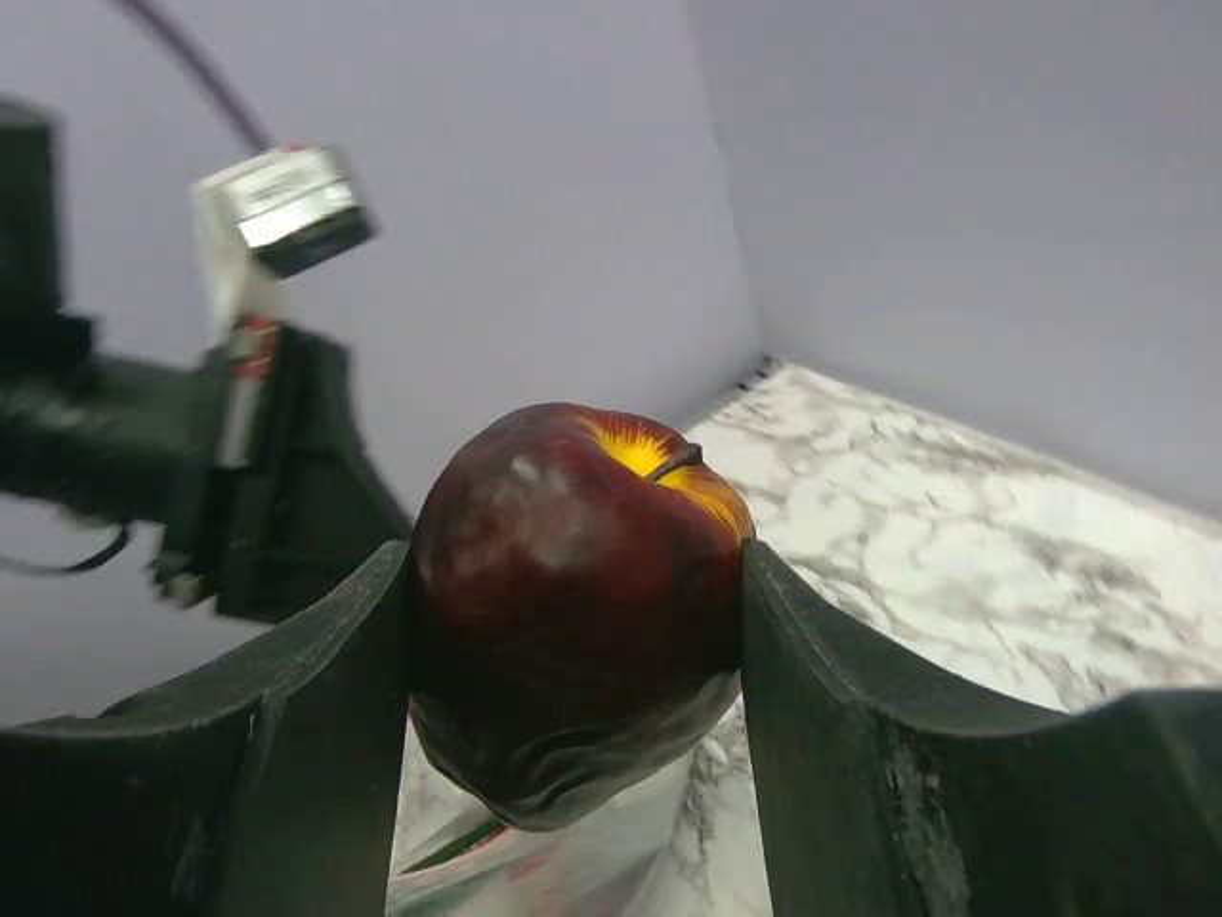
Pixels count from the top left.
> Ignore everything else; how wide is the dark red apple?
0.056 meters.
> How long is the dark red apple in actual size?
0.080 meters.
> Please tell me the depth of the dark red apple as seen from the camera.
0.116 meters.
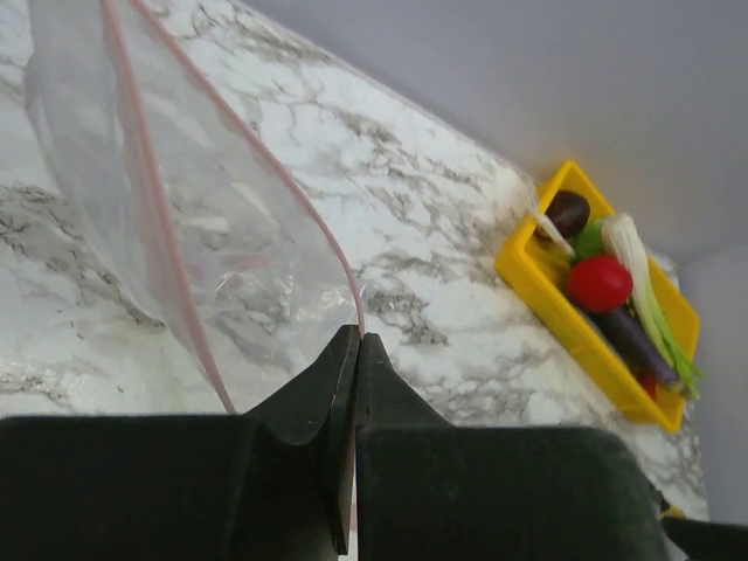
> Ignore everything else; how wide is the food seen at (598, 285)?
0.079 meters.
> Please tell me the depth of the yellow tray as seen from the camera.
0.594 meters.
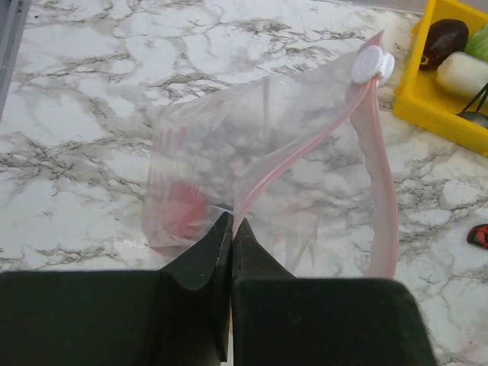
> Ignore everything else; how wide is the dark purple eggplant?
0.065 meters.
> Please tell me the depth of the dark purple eggplant as seen from the camera.
0.496 meters.
